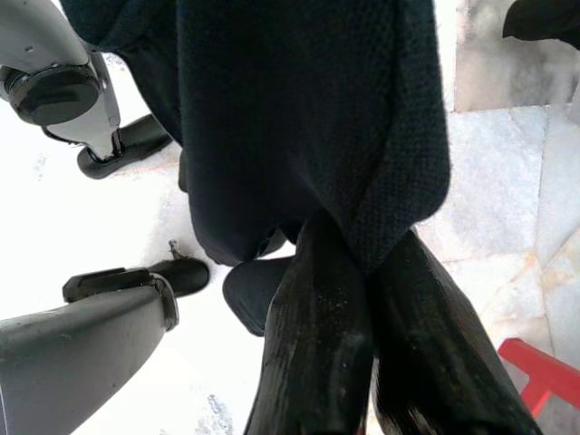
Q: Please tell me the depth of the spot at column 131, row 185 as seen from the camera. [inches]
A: 26.4 inches or so.
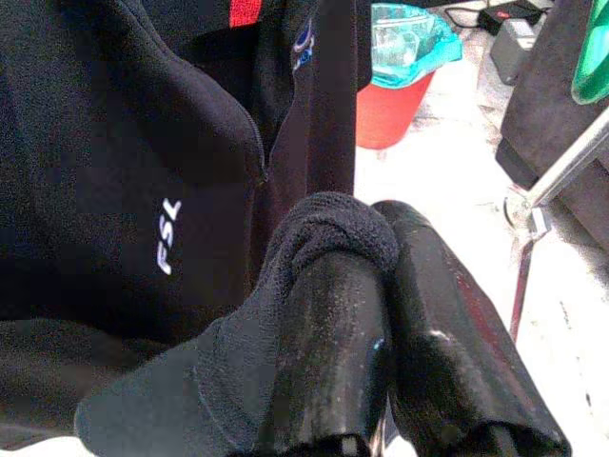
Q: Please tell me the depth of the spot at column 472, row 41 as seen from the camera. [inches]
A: 48.4 inches or so.
